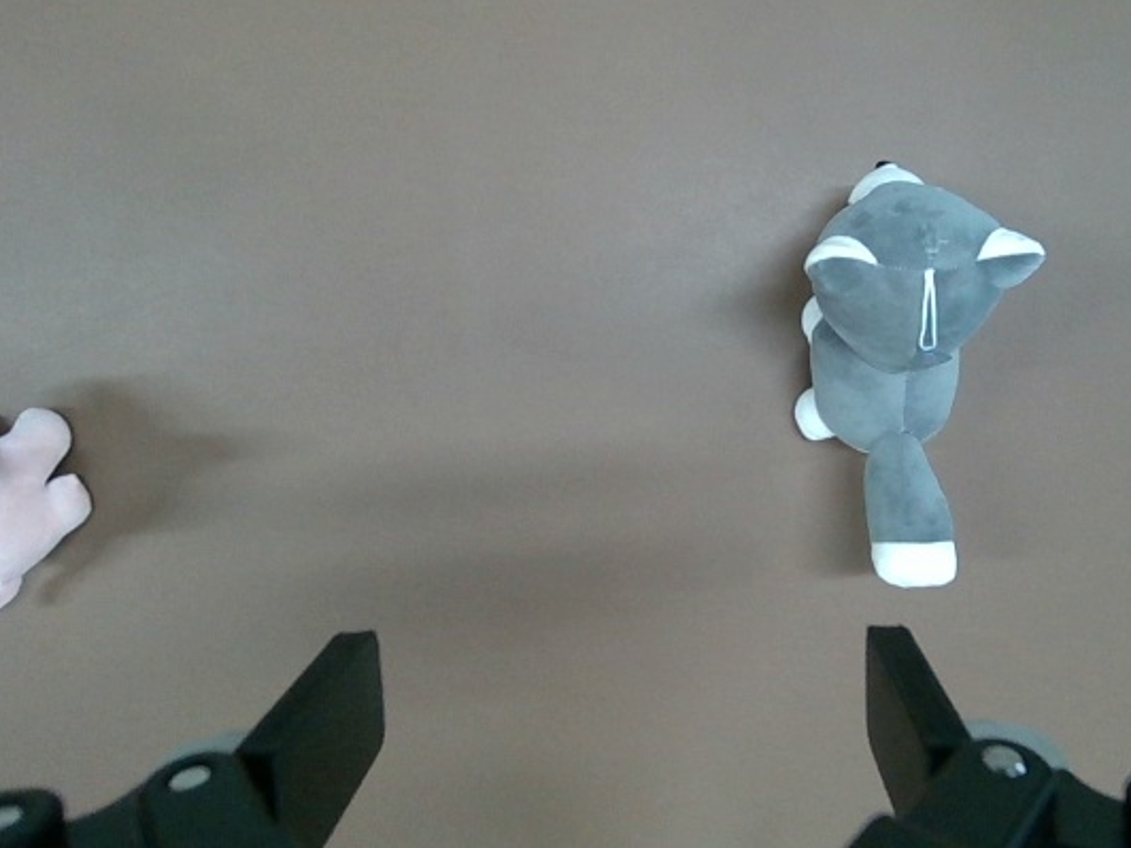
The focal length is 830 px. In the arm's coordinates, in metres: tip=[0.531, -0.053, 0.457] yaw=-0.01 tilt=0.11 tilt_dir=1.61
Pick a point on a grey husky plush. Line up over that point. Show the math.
Grey husky plush: pixel (913, 264)
Spot straight below the gripper: (663, 417)
Error right in the picture ~ 0.149 m
Error up in the picture ~ 0.100 m
Picture right, in the arm's axes = (cos(yaw), sin(yaw)) = (cos(-0.01), sin(-0.01)) = (1.000, -0.010)
Picture up, in the arm's axes = (-sin(yaw), cos(yaw)) = (0.010, 1.000)
Move = error right * picture right + error up * picture up = 0.149 * (1.000, -0.010) + 0.100 * (0.010, 1.000) = (0.150, 0.099) m
Goal = tip + move = (0.531, -0.053) + (0.150, 0.099) = (0.681, 0.046) m
Length of the move = sqrt(0.150**2 + 0.099**2) = 0.180 m
Already lined up (within 0.02 m)? 0.180 >= 0.02, so no
